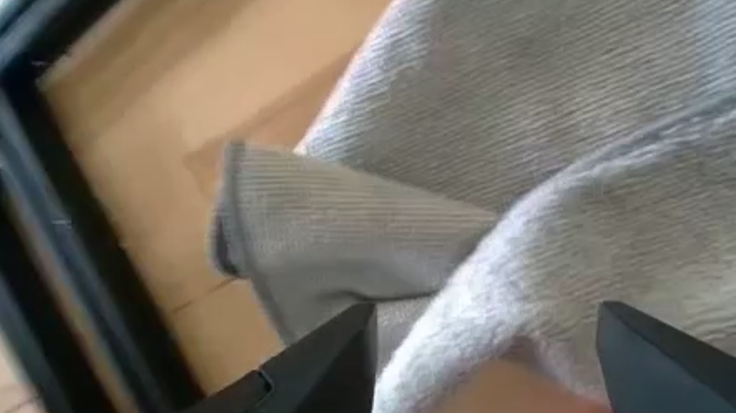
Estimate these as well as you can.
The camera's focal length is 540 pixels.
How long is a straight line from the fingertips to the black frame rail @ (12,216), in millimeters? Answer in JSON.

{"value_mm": 258}

